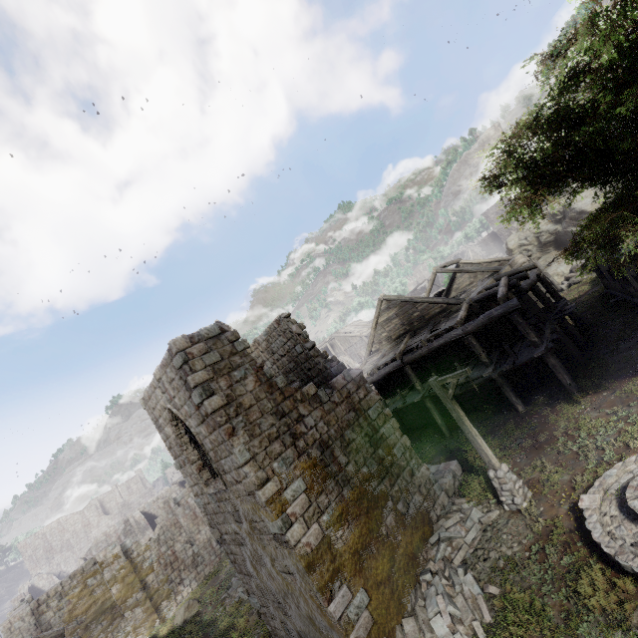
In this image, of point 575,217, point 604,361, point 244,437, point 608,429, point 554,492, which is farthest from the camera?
point 575,217

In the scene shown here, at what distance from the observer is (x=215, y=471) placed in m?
10.1

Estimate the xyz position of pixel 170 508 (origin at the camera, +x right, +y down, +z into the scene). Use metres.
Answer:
(-13.39, 17.17, 28.84)

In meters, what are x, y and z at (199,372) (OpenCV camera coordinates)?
(-3.47, 1.55, 9.28)

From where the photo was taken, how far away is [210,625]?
17.0 meters

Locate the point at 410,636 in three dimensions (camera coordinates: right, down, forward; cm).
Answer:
(242, 843, 847)

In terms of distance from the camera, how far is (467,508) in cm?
1167

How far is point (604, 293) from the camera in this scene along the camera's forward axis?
2100cm

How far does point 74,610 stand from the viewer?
1958 centimetres

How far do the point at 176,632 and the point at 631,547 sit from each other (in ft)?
74.9

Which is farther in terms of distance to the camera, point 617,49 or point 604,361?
point 604,361

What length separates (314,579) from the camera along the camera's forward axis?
27.5 ft

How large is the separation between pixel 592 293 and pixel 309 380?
73.7 feet

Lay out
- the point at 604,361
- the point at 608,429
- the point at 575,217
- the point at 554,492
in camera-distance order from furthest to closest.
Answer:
the point at 575,217
the point at 604,361
the point at 608,429
the point at 554,492

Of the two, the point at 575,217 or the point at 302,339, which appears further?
the point at 575,217

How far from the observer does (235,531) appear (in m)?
11.0

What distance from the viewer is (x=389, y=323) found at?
21.9m

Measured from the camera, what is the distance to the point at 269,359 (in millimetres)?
16188

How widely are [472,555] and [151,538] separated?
23447 millimetres

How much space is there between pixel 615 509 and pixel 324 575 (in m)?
7.49

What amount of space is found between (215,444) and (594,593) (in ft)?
31.5

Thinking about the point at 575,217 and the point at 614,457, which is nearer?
the point at 614,457

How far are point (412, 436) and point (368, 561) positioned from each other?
1334cm
